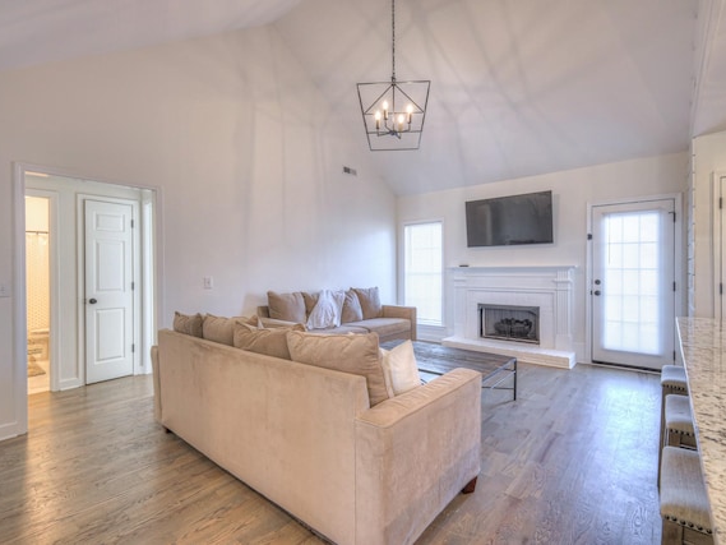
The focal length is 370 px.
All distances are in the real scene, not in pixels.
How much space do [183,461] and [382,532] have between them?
63.4 inches

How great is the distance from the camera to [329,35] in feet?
14.9

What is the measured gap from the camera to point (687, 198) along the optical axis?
4.08 meters

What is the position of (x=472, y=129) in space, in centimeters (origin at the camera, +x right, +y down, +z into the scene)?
(147, -190, 490)

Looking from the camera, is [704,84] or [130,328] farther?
[130,328]

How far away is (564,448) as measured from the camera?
2525mm

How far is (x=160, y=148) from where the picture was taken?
3.73 metres

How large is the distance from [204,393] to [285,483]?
862mm

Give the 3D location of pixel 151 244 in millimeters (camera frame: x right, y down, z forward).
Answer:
(-2567, -341, 4571)

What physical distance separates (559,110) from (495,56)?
1.00 metres

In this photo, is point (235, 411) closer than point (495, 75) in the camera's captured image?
Yes

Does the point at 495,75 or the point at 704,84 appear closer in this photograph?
the point at 704,84

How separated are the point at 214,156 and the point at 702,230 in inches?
194

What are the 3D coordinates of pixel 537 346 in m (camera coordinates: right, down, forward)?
(2.41, 1.02, 5.03)

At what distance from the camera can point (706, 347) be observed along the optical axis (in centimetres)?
147

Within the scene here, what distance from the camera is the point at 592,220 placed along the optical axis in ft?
15.4

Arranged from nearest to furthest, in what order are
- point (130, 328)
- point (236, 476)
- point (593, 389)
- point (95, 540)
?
point (95, 540) → point (236, 476) → point (593, 389) → point (130, 328)

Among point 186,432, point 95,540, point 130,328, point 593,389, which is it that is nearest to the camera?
point 95,540

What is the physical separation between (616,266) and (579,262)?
1.35ft

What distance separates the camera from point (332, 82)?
5.12 meters

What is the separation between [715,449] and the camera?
26.6 inches

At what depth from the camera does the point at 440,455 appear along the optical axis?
5.76 ft

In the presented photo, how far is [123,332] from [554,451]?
4555 millimetres
